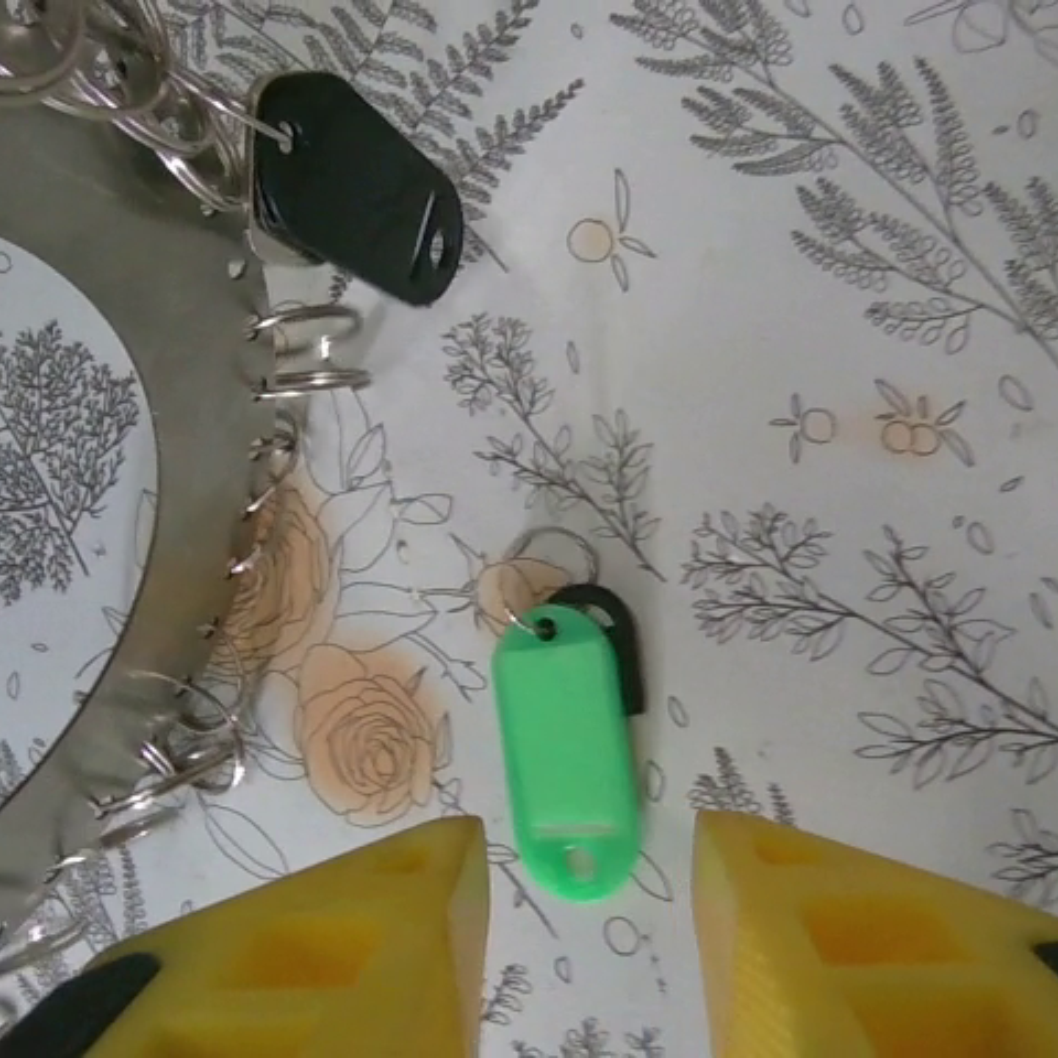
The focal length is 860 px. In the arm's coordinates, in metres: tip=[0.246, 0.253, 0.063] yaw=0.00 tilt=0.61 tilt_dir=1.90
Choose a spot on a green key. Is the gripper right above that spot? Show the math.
Green key: pixel (567, 750)
Spot straight below the gripper: (656, 782)
Error right in the picture ~ -0.014 m
Error up in the picture ~ 0.006 m
Picture right, in the arm's axes = (cos(yaw), sin(yaw)) = (cos(0.00), sin(0.00)) = (1.000, 0.000)
Picture up, in the arm's axes = (-sin(yaw), cos(yaw)) = (0.000, 1.000)
Move = error right * picture right + error up * picture up = -0.014 * (1.000, 0.000) + 0.006 * (0.000, 1.000) = (-0.014, 0.006) m
Goal = tip + move = (0.246, 0.253) + (-0.014, 0.006) = (0.232, 0.259) m
Distance to move = sqrt((-0.014)**2 + 0.006**2) = 0.015 m
Lined up (within 0.02 m)? 0.015 < 0.02, so yes
